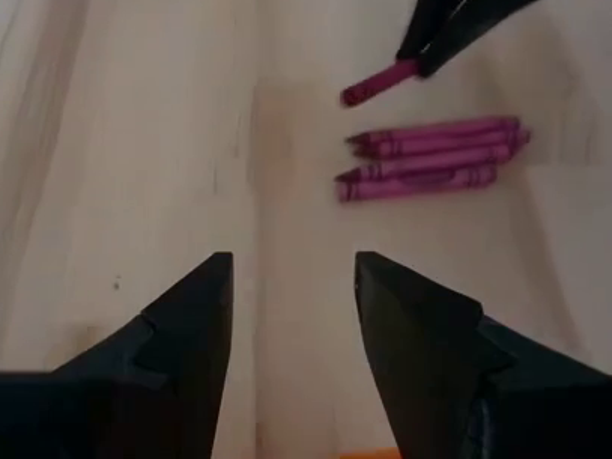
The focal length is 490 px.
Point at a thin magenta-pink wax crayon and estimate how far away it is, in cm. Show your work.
Pixel: (433, 143)
Edge pixels: (354, 153), (529, 139)
Size in the image = sqrt((529 - 354)^2 + (153 - 139)^2) = 176 px
True size ≈ 9.3 cm
Depth = focal length * true size / size in the image = 490 * 9.3 / 176 = 25.9 cm
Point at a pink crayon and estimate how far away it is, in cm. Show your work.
Pixel: (493, 155)
Edge pixels: (337, 176), (511, 152)
Size in the image = sqrt((511 - 337)^2 + (176 - 152)^2) = 176 px
True size ≈ 9.1 cm
Depth = focal length * true size / size in the image = 490 * 9.1 / 176 = 25.3 cm
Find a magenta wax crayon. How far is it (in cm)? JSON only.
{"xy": [474, 127], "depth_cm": 25.7}
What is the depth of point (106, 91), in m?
0.288
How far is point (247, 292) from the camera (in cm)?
22.4
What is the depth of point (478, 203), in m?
0.241
